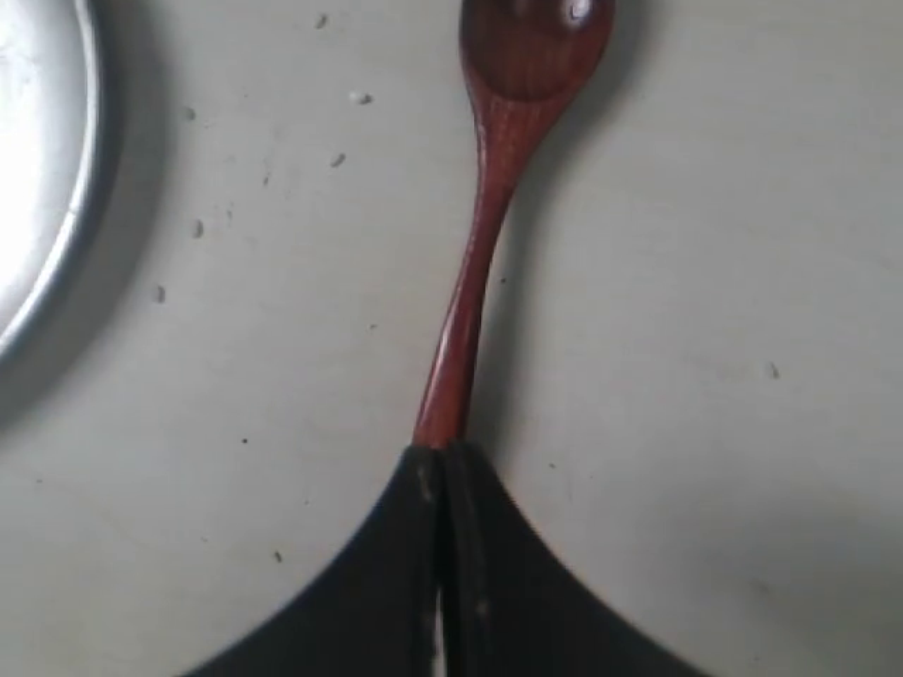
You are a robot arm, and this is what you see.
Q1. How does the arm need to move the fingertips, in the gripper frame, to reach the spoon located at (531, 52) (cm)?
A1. 2.3 cm to the right, 7.1 cm up, 9.1 cm forward

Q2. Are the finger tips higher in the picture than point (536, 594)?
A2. yes

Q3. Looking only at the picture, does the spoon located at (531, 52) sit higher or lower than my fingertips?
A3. higher

